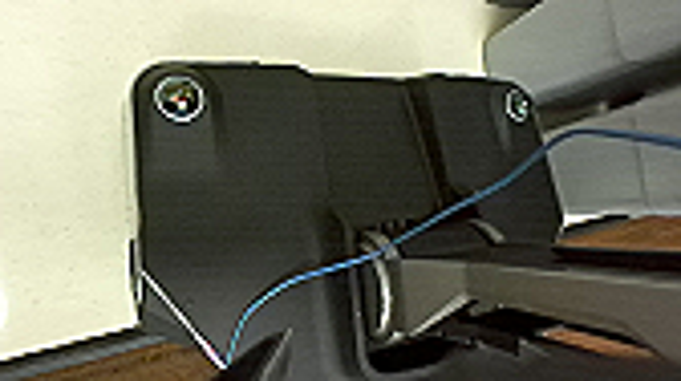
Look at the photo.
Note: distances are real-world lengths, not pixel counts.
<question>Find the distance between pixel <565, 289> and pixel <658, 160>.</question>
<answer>22.9 inches</answer>
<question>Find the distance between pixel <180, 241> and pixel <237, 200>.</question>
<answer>3.0 inches</answer>
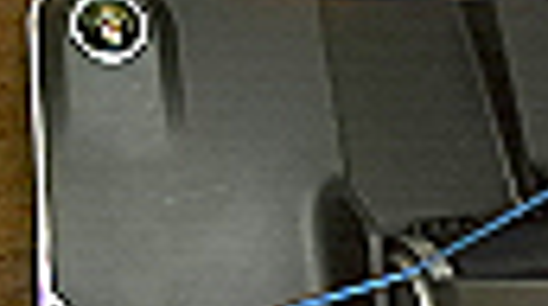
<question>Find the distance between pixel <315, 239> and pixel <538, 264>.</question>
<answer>6.5 inches</answer>
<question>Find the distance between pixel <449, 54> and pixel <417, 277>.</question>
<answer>11.4 inches</answer>
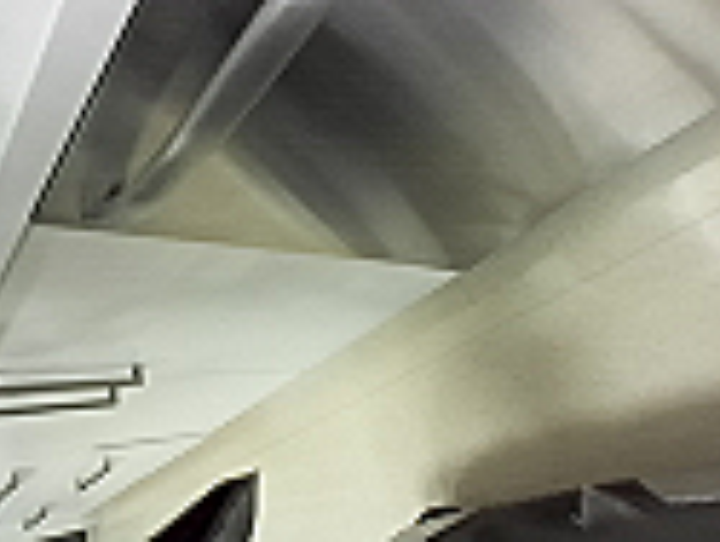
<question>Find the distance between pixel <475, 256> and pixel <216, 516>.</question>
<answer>33.2 inches</answer>
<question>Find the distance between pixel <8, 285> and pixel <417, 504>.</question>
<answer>35.0 inches</answer>
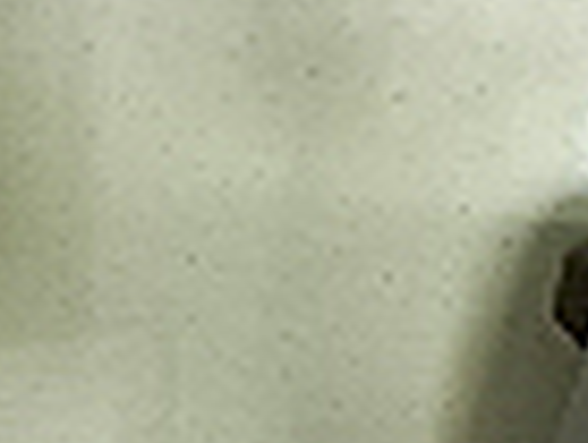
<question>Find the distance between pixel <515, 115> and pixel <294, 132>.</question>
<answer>7.1 inches</answer>
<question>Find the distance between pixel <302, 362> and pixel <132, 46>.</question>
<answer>12.1 inches</answer>
